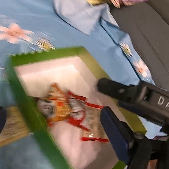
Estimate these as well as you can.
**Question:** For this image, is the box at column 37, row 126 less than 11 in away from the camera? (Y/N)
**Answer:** Y

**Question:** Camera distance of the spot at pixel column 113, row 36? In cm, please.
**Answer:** 61.2 cm

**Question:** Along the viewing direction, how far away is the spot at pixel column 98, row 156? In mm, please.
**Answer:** 257 mm

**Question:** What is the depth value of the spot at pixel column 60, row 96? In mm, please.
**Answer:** 251 mm

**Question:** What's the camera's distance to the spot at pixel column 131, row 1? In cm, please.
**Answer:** 61.9 cm

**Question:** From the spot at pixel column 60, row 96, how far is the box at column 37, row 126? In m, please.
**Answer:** 0.085 m

